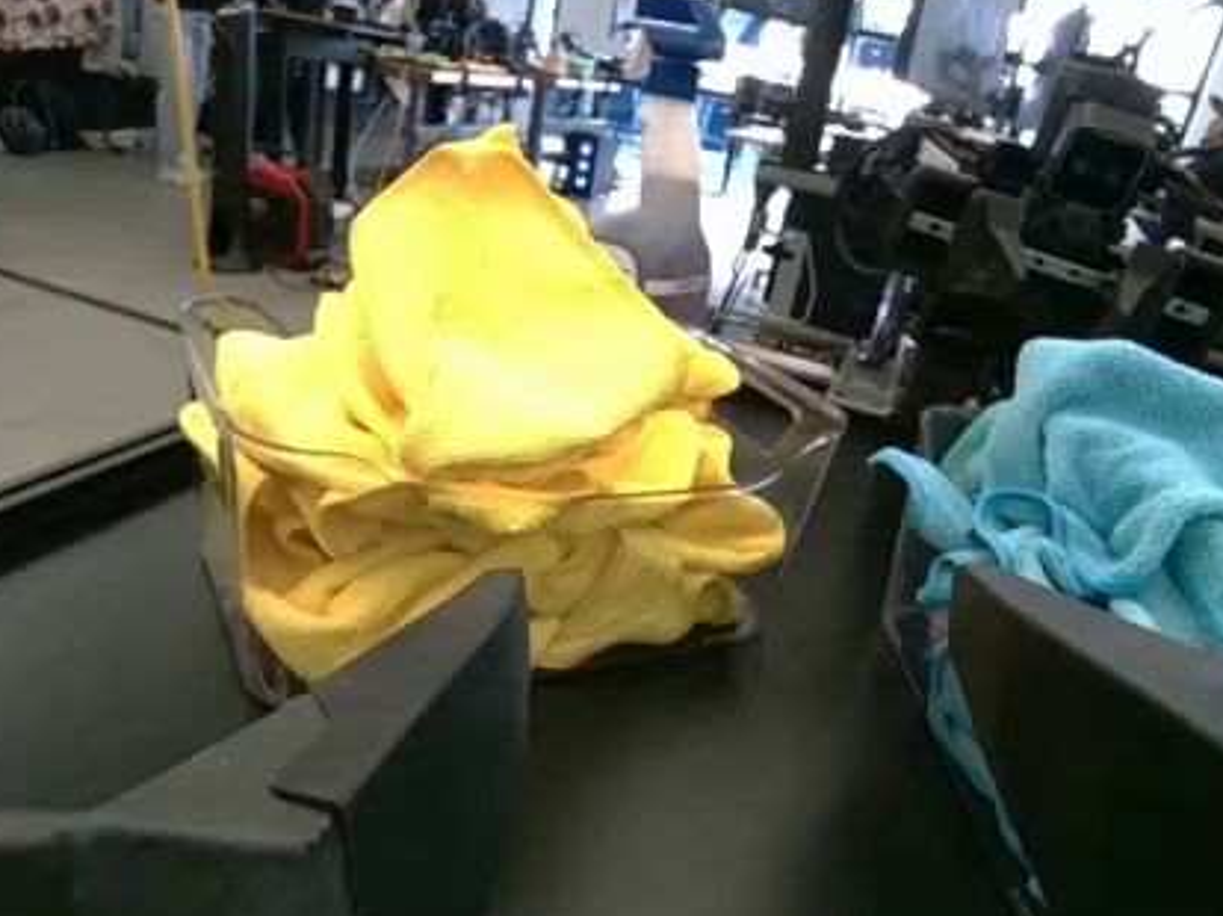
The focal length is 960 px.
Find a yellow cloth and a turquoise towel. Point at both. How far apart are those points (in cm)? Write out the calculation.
Yellow cloth: at (480, 435), depth ~ 29.5 cm
Turquoise towel: at (1189, 506), depth ~ 28.3 cm
Gap in the image plane ~ 21.4 cm
Depth gap = 29.5 - 28.3 = 1.2 cm
Distance = sqrt(gap in the image plane**2 + depth gap**2) = sqrt(21.4**2 + 1.2**2) = 21.4 cm
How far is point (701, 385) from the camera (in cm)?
36.5
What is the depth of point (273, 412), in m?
0.319
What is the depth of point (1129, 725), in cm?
7.2
